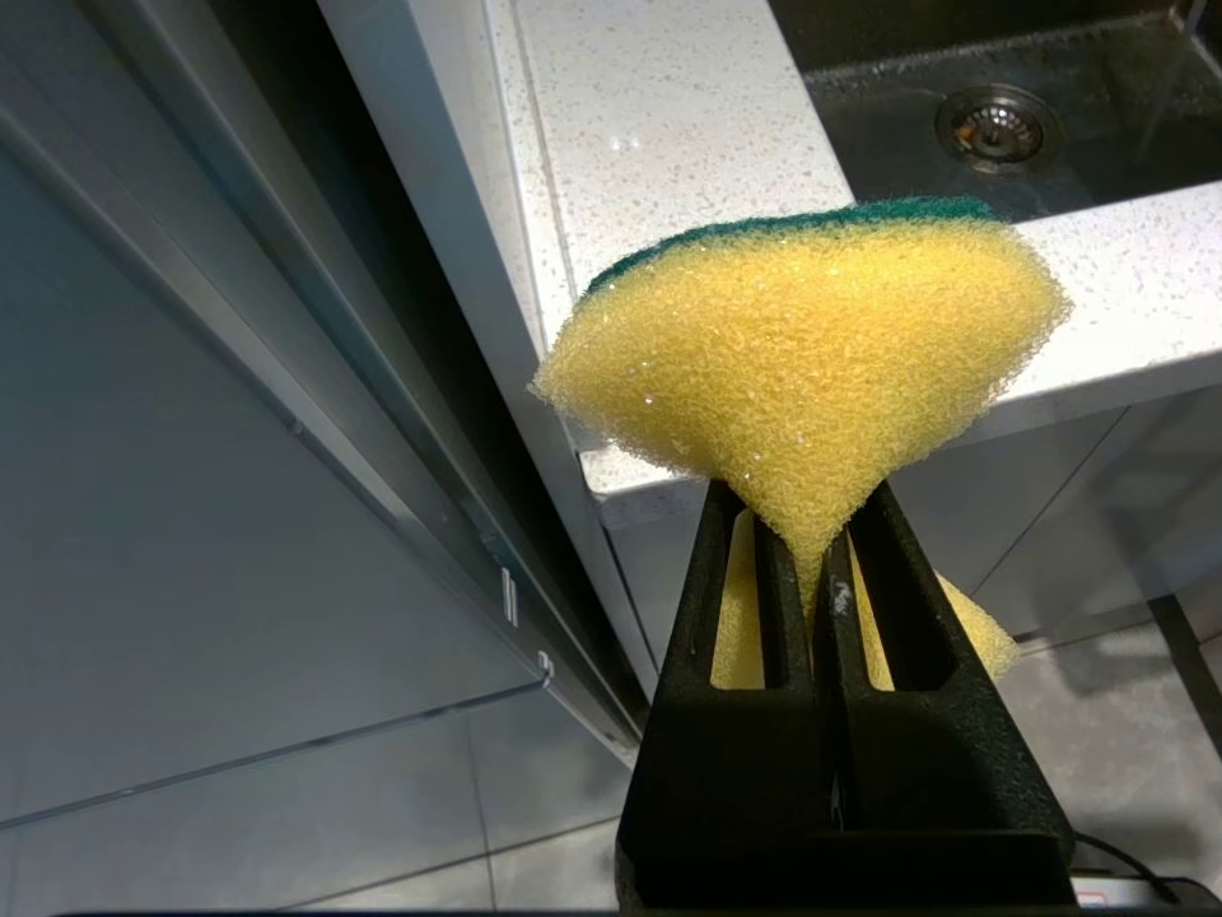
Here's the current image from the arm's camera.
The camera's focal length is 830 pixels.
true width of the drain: 11.3 cm
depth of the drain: 74.3 cm
